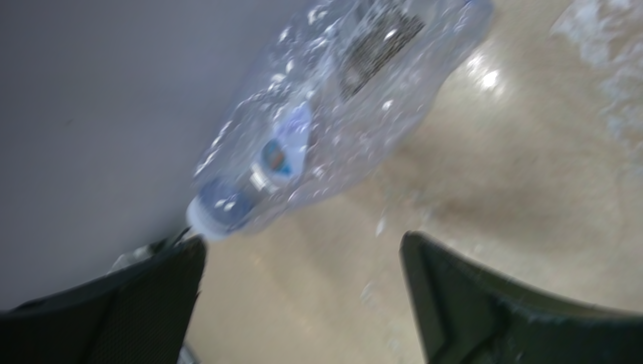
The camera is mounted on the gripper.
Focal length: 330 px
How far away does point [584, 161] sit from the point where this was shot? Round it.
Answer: 5 inches
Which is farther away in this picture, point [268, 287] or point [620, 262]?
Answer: point [268, 287]
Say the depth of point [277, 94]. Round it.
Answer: 7 inches
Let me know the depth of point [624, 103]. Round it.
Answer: 5 inches
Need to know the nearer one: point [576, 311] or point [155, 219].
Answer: point [576, 311]
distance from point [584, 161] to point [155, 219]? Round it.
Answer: 12 inches
